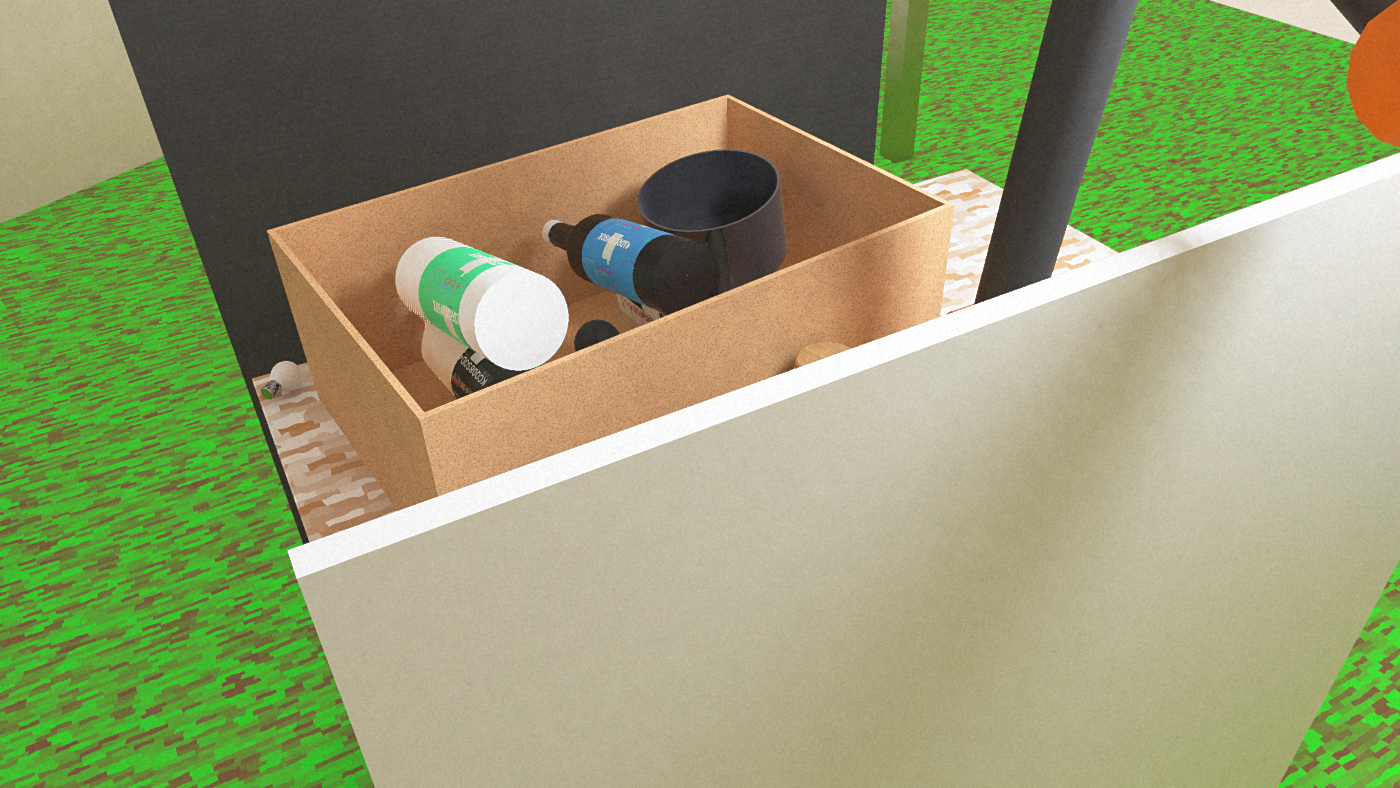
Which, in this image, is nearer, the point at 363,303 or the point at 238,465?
the point at 363,303

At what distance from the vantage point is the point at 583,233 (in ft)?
3.641

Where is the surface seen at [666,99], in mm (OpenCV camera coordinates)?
(-52, -458, 1624)

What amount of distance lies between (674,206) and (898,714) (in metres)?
0.721

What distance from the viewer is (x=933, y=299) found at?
1.156m

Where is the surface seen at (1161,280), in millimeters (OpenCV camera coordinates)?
(297, -73, 673)

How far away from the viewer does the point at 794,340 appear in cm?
105.0

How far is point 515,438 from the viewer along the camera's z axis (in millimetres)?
895

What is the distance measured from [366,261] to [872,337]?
0.567m

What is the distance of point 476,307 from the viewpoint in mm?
893

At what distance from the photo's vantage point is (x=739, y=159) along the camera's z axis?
4.192ft

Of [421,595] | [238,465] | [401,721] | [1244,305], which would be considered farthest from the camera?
[238,465]

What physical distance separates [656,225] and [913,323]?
0.309 meters

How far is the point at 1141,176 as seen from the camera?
3.667 metres

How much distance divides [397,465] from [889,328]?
532mm

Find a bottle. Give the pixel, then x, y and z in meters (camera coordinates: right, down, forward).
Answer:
[638,261], at (-0.059, -0.128, 1.009)

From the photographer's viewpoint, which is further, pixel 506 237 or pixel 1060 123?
pixel 506 237

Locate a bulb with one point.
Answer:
(282,379)

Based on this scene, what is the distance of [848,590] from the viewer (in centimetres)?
68.4
